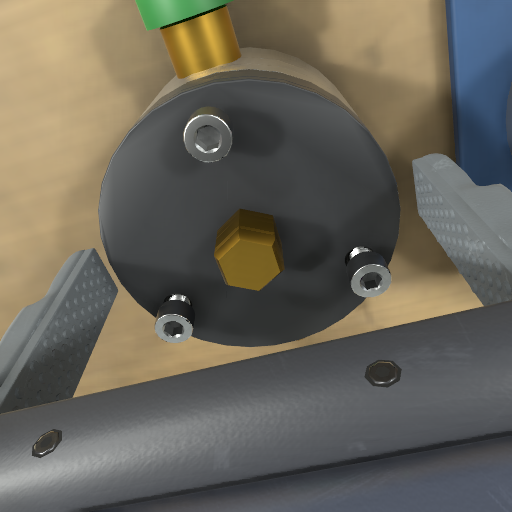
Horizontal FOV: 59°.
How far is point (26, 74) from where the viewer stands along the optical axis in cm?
18.5

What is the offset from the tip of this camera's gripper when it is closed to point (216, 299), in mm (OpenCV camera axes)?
(-13, 25, 8)

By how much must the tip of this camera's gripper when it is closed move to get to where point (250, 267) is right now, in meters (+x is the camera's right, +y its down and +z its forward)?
(-0.001, 0.012, -0.021)

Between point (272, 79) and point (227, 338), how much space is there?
96 mm

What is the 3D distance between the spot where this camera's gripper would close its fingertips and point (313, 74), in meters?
0.060

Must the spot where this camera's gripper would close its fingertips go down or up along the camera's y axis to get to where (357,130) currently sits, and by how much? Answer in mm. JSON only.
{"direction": "up", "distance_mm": 28}

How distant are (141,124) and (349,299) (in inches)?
3.66

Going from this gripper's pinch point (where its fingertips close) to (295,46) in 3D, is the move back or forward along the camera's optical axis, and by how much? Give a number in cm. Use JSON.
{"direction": "forward", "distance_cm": 2.4}

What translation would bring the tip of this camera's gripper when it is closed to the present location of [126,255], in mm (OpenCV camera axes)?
(-43, 9, -2)

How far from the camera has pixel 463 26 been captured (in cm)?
16.9

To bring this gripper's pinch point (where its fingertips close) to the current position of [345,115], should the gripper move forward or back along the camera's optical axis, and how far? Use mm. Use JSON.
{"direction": "back", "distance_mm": 26}

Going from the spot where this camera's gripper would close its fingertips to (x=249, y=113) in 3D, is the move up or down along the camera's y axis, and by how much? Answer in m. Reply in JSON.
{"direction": "up", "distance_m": 0.032}

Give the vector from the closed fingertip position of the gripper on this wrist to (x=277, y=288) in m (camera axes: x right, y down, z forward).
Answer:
(0.009, 0.021, 0.006)

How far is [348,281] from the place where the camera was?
160 mm

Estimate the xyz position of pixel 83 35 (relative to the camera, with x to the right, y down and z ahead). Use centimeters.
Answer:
(-6.8, -8.7, 17.7)

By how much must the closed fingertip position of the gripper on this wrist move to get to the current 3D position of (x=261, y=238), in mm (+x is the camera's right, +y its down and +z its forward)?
(3, 4, -24)

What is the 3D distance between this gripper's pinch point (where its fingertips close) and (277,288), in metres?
0.023

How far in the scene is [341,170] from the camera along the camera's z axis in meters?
0.138

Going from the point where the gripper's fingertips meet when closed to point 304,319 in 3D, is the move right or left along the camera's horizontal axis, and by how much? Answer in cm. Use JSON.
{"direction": "right", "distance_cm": 1.9}

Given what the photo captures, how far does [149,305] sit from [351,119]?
0.095 m
